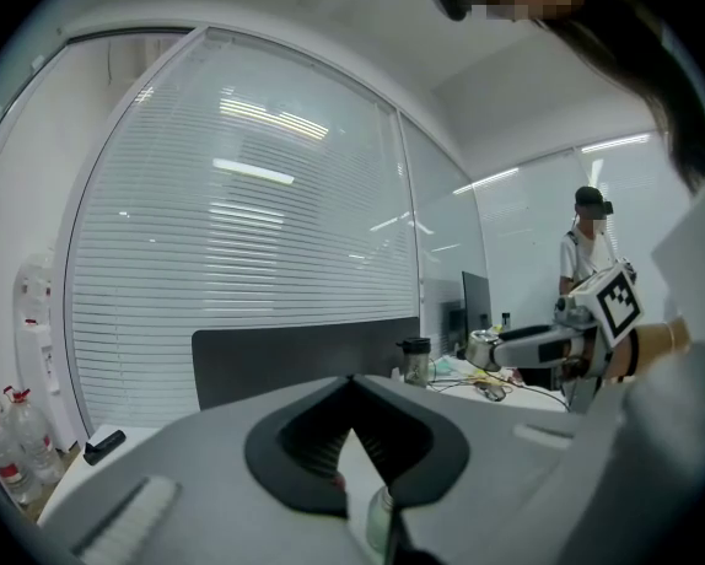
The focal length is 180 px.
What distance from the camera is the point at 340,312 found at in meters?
0.57

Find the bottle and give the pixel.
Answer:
(380, 525)

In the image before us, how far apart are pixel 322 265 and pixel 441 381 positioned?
0.59 meters

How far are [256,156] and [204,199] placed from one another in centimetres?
20.4

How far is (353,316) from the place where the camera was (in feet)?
1.95

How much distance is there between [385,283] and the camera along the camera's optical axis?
0.70 meters

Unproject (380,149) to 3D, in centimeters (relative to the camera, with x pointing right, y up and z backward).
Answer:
(14.2, 65.5, -79.5)

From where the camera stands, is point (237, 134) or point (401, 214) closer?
point (237, 134)

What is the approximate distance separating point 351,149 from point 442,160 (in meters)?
1.07

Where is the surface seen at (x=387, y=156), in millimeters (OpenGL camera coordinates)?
(182, 634, -826)

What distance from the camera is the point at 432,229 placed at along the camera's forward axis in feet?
3.23

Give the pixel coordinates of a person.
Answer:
(586, 252)

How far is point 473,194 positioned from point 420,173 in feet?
3.79

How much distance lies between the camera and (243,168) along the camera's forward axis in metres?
0.42

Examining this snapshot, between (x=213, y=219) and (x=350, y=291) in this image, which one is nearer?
(x=213, y=219)

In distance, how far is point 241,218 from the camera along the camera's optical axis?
41.5 cm

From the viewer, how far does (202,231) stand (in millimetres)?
356

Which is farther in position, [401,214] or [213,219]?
[401,214]

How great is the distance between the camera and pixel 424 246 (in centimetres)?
90.1
